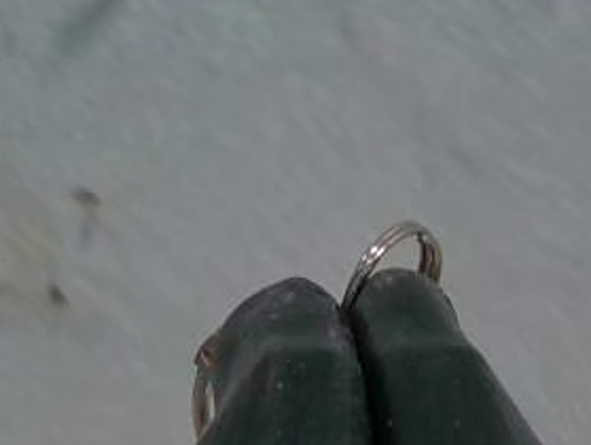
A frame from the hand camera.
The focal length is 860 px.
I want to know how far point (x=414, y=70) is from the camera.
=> 14 cm
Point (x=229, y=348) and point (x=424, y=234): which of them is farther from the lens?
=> point (x=424, y=234)
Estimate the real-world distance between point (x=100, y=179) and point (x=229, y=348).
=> 9 cm
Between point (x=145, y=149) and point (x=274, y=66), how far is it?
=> 3 cm
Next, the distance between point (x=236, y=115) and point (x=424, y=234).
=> 4 cm
